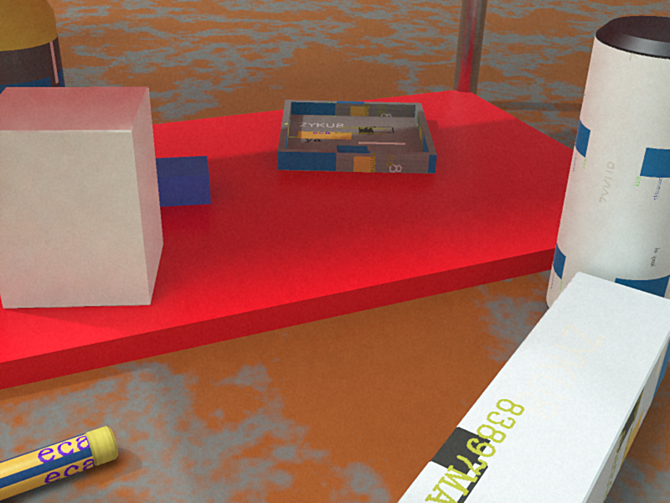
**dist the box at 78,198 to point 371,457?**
Looks like 15.5 cm.

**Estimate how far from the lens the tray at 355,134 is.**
Approximately 52.6 cm.

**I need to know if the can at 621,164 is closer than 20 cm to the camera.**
No

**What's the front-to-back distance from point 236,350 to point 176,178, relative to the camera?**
Roughly 8.4 cm.

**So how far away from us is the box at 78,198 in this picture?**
Maybe 31.8 cm.

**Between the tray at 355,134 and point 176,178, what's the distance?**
Approximately 14.7 cm.

